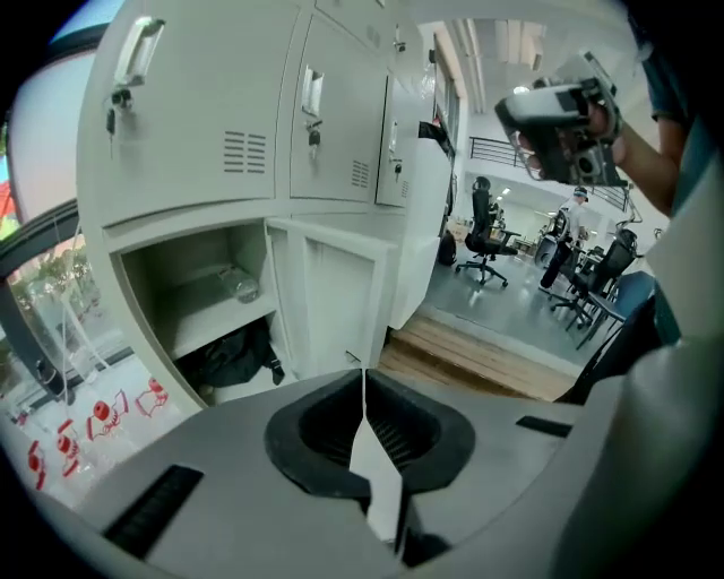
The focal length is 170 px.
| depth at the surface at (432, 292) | 1.51 m |
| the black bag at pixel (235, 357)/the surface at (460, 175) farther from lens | The surface at (460, 175) |
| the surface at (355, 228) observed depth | 0.48 m |
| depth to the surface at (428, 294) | 1.47 m |
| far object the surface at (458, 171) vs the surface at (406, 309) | The surface at (458, 171) |
